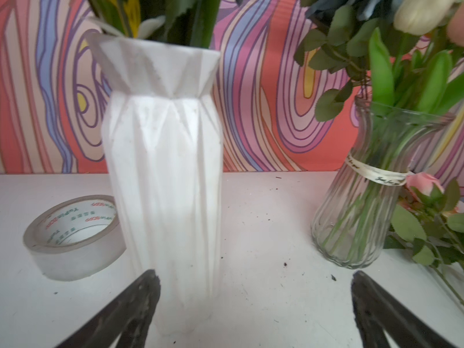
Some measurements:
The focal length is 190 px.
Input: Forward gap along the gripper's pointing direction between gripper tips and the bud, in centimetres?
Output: approximately 24.9 centimeters
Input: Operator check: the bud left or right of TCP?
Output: right
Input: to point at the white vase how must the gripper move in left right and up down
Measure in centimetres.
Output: left 5.1 centimeters and up 3.2 centimeters
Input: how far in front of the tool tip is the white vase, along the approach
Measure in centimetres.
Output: approximately 3.8 centimeters
